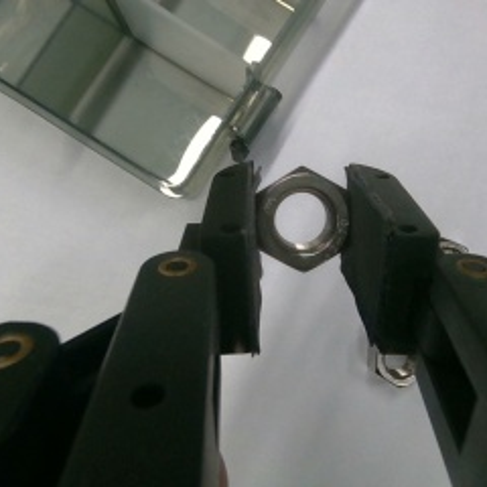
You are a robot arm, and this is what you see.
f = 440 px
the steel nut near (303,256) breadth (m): 0.022
